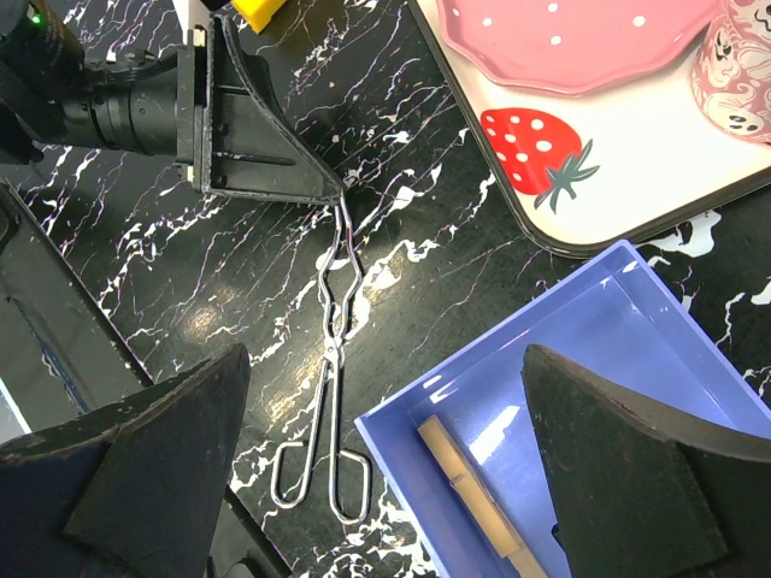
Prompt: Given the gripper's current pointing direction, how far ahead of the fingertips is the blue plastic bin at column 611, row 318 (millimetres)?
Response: Approximately 91 mm.

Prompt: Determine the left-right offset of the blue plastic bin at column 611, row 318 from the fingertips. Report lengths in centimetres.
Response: 13.6 cm to the right.

